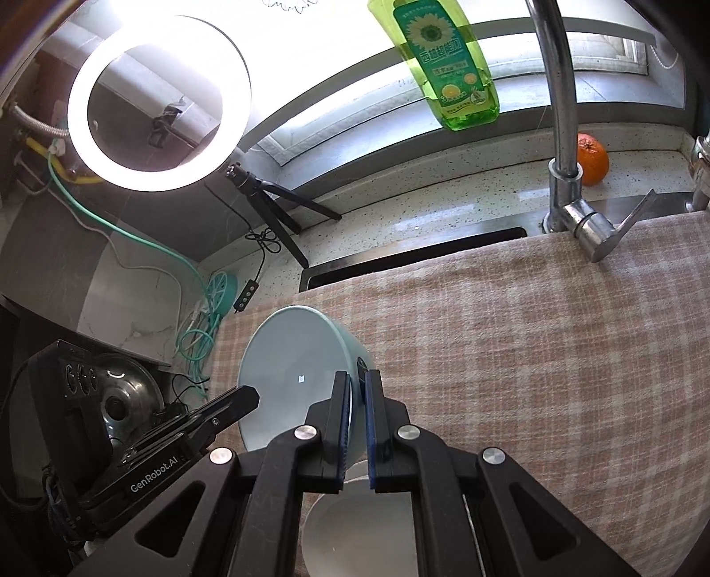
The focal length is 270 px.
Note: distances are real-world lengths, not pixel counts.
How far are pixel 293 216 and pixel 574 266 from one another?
1.464 ft

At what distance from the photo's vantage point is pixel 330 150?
1.379 ft

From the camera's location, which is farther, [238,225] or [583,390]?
[238,225]

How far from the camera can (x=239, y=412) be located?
0.546 feet

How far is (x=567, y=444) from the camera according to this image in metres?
0.160

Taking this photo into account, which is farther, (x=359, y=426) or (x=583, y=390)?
(x=583, y=390)

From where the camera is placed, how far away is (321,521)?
0.209 meters

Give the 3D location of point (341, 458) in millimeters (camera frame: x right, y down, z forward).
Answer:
(-5, 44, 72)

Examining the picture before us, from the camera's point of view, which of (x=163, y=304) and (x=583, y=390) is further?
(x=163, y=304)

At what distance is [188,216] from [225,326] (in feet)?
0.858

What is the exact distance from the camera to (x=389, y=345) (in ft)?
0.959

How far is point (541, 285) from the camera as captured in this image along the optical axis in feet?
0.733

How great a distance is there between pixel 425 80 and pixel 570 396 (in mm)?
350

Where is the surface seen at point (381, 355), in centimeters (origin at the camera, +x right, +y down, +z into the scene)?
(2.7, 5.1, 29.4)

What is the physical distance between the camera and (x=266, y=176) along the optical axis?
461mm

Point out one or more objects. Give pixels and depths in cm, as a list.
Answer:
- bowl (293,364): 17.9 cm

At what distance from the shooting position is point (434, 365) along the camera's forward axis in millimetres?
256

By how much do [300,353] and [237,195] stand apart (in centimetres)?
39.7
